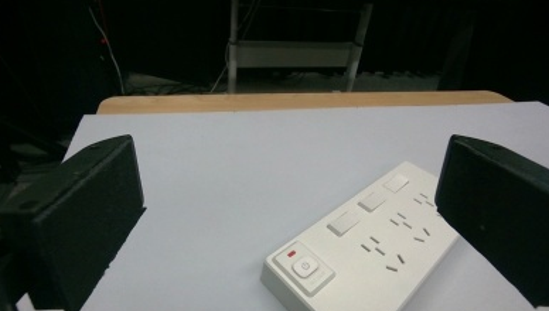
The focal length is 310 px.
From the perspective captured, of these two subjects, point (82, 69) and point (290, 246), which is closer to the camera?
point (290, 246)

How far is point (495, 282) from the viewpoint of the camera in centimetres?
25.7

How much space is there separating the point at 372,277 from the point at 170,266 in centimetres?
15.3

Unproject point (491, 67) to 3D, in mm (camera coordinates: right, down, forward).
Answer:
(844, -343, 1209)

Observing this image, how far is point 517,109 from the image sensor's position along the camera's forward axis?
0.588m

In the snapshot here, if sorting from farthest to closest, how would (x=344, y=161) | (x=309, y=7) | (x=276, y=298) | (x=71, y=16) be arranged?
(x=309, y=7) > (x=71, y=16) > (x=344, y=161) > (x=276, y=298)

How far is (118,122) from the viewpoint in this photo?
0.403 metres

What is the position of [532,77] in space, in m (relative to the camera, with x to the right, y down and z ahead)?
(0.868, -0.263, 1.048)

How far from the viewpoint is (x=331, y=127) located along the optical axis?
45.0cm

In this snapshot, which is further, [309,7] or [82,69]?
[309,7]

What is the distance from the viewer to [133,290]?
216 mm

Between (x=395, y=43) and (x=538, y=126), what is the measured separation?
2.300 metres

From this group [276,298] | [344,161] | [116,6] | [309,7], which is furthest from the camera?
[309,7]

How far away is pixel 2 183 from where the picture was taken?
119.6 centimetres

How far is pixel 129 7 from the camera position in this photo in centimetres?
179.0

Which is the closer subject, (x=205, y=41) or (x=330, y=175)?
(x=330, y=175)

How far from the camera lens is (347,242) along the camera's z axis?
0.246m

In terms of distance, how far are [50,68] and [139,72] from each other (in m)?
0.794

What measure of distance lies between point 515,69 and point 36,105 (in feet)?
6.050

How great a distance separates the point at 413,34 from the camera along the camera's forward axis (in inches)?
101.17

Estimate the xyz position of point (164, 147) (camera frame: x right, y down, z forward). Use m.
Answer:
(-0.132, -0.009, 0.366)

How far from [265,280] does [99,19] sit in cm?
202.4

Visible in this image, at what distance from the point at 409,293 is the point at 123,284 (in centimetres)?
20.6
